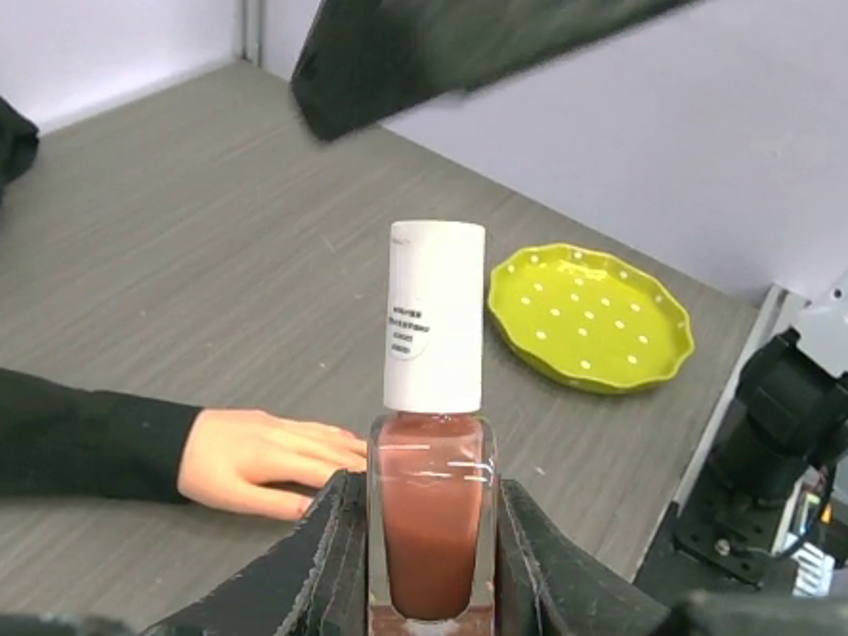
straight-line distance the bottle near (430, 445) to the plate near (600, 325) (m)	0.614
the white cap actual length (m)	0.028
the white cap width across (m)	0.014
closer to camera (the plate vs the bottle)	bottle
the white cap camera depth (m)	0.108
